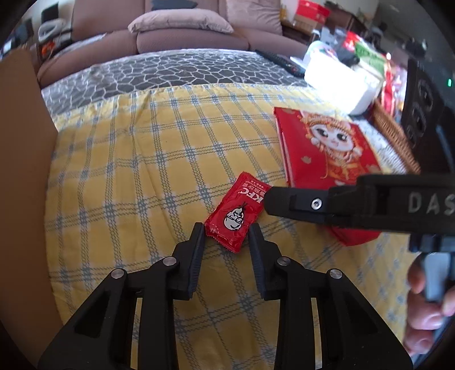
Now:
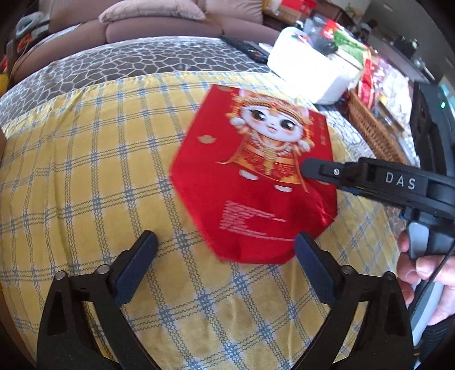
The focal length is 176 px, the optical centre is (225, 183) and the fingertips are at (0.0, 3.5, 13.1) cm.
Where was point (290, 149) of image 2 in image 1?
[351, 156]
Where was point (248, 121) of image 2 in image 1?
[320, 140]
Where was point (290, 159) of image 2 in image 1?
[354, 163]
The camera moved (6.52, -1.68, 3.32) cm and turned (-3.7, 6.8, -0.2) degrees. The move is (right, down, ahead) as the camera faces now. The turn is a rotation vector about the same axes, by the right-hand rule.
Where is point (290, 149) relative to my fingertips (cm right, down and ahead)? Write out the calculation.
Match in image 1: (351, 156)
Lens distortion: too large to triangulate
Estimated depth ≈ 15.9 cm
Right of the camera ≈ 6.2 cm
Down from the camera ≈ -3.2 cm
Offset = (right, down, depth) - fingertips = (6.2, -3.2, 15.9) - (0.0, 3.5, 13.1) = (6.2, -6.7, 2.8) cm
If I closed now, would that point be between the fingertips? no
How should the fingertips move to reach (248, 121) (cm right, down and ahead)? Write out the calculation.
Match in image 1: (320, 140)
Lens distortion: too large to triangulate
Estimated depth ≈ 16.5 cm
Right of the camera ≈ 2.2 cm
Down from the camera ≈ -6.1 cm
Offset = (right, down, depth) - fingertips = (2.2, -6.1, 16.5) - (0.0, 3.5, 13.1) = (2.2, -9.6, 3.4) cm
If I closed now, would that point be between the fingertips? no
